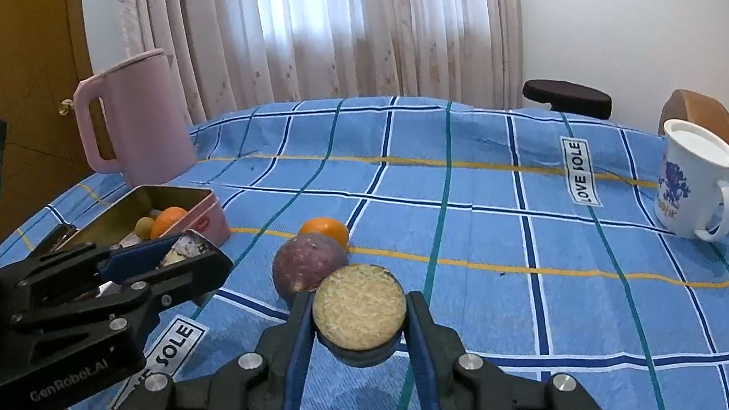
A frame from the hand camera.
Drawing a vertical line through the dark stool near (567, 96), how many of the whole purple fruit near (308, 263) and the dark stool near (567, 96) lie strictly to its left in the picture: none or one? One.
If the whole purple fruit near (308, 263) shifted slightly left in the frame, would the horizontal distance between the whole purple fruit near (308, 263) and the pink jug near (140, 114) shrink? Yes.
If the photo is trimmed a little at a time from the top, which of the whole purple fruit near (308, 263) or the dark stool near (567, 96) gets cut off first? The dark stool.
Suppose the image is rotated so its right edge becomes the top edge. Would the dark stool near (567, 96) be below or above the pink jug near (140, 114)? Above.
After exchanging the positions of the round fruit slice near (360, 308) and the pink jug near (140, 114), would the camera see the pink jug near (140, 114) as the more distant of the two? No.
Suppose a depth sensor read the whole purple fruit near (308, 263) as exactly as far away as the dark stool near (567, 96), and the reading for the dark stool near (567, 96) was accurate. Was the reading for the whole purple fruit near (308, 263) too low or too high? Too high.
